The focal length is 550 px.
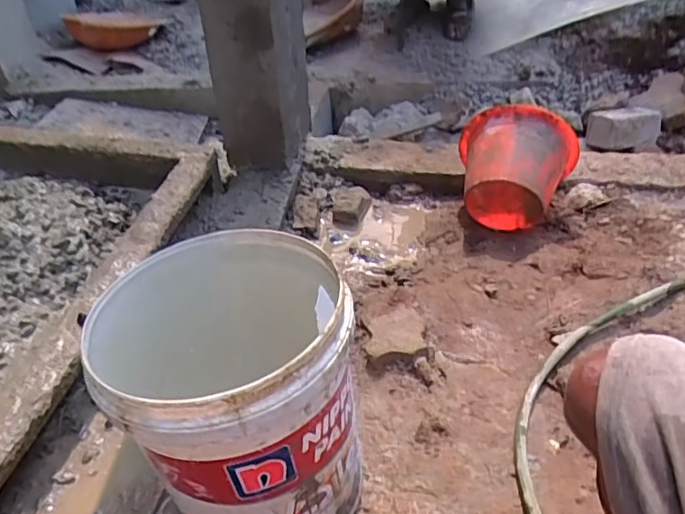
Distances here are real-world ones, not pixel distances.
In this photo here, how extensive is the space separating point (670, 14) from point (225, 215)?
6.405 ft

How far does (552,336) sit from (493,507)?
14.08 inches

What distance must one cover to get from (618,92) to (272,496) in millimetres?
1927

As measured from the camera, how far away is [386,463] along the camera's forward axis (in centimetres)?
84.6

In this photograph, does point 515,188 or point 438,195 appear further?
point 438,195

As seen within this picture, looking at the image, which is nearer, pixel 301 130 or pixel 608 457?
pixel 608 457

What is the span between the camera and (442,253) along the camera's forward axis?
1305 mm

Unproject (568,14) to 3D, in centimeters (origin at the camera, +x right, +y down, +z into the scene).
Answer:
(96.4, -103.3, 234.2)

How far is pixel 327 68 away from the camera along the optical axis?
204.2 cm

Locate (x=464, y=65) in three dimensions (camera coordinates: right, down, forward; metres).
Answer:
(0.479, -0.752, 2.154)

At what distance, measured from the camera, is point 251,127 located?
1430 millimetres

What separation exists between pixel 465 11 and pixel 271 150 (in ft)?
4.19

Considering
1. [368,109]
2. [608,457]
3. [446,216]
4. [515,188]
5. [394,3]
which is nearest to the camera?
[608,457]

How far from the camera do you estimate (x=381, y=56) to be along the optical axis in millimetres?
2096

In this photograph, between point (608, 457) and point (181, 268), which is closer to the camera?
point (608, 457)

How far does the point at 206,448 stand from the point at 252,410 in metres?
0.07

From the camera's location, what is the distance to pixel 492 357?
3.187 feet

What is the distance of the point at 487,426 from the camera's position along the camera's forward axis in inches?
33.51

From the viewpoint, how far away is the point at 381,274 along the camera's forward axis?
1.26m

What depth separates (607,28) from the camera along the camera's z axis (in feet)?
7.29

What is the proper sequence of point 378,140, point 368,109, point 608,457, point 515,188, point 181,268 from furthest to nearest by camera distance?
point 368,109 → point 378,140 → point 515,188 → point 181,268 → point 608,457

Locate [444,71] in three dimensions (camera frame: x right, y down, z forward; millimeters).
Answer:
(395, -716, 2120)

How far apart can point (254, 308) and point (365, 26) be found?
192.7 centimetres
